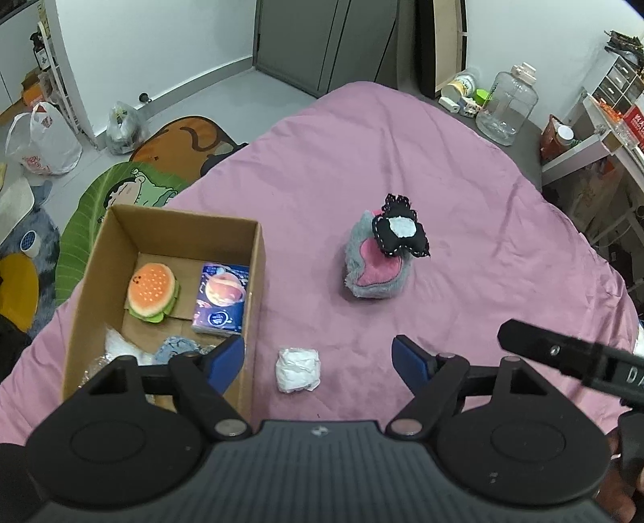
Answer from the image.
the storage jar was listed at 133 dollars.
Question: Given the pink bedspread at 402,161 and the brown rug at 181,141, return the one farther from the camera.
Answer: The brown rug.

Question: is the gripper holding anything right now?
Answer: no, nothing

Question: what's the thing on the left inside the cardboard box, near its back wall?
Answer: it's a toy-like hamburger with an orange bun and a green layer.

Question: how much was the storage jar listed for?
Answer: 133 dollars

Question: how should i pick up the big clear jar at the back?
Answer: grip it firmly around the body and lift it gently so it doesn't slip or knock into anything.

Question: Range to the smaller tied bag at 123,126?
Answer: 32.3 in.

